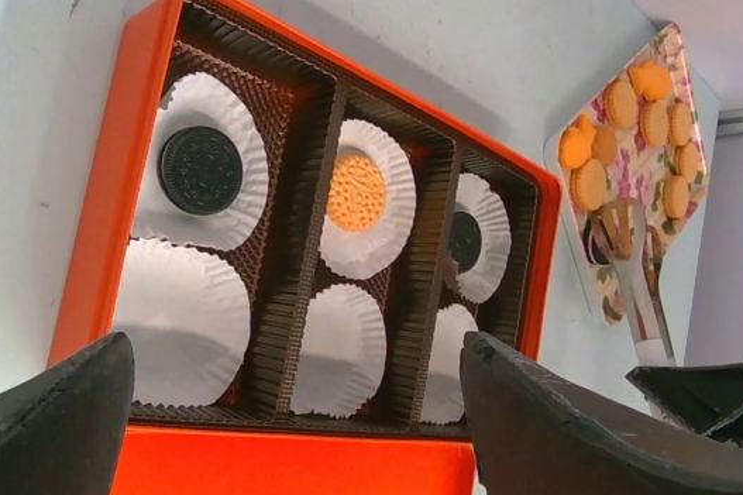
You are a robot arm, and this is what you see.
> Always grabbing the leftmost remaining item in view, which of the pleated white paper liner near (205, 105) or the golden cookie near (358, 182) gets picked second?
the golden cookie
> If the robot exchanged the positions of the pleated white paper liner and the golden cookie, would the pleated white paper liner appear on the left or right of the golden cookie?
right
